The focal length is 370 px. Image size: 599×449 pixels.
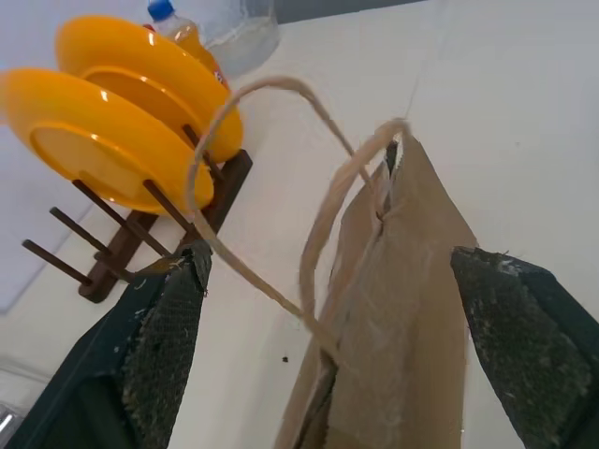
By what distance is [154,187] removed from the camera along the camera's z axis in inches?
12.34

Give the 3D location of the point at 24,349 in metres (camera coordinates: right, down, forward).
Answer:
(-0.285, 0.127, 0.379)

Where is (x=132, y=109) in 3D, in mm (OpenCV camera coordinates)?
(-125, -88, 274)

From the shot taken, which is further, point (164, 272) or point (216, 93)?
point (216, 93)

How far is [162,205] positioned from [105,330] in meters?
0.283

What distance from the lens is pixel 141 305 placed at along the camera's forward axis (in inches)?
2.72

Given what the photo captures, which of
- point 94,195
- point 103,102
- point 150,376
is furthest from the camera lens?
point 94,195

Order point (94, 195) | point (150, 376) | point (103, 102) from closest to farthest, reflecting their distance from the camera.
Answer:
point (150, 376), point (103, 102), point (94, 195)

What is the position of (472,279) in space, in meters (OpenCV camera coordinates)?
(0.043, 0.013, 0.092)

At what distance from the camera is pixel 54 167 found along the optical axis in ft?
1.149

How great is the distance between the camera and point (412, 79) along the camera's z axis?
43.6cm

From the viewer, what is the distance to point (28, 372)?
351 millimetres

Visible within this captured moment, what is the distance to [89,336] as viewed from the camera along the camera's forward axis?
64mm

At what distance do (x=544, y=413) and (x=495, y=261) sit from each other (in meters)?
0.031

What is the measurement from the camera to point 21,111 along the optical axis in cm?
27.9

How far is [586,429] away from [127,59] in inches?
14.28

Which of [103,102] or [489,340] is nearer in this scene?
[489,340]

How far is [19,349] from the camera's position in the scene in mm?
383

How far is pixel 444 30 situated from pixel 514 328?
0.514 meters

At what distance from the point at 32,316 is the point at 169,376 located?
0.440 metres

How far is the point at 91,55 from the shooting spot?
1.047 ft

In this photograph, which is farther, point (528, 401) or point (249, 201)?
point (249, 201)

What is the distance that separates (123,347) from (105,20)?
0.330m
